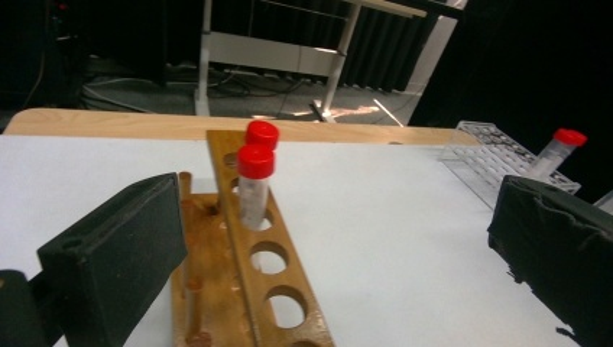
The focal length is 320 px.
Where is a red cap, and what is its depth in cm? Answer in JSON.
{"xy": [256, 155], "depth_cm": 16.9}
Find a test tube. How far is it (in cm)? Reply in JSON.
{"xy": [568, 139], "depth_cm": 37.7}
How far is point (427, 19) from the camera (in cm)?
235.4
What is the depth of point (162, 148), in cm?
36.4
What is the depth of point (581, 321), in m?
0.06
